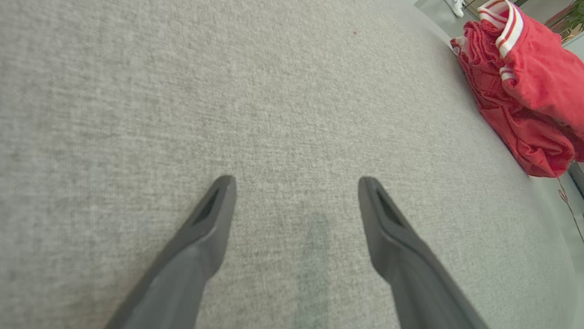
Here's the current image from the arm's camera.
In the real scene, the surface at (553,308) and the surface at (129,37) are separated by 388 mm, point to point.
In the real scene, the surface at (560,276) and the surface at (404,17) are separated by 314 mm, point to point.
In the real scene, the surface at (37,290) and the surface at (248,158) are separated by 65 mm, point to point.
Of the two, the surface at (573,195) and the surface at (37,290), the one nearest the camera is the surface at (37,290).
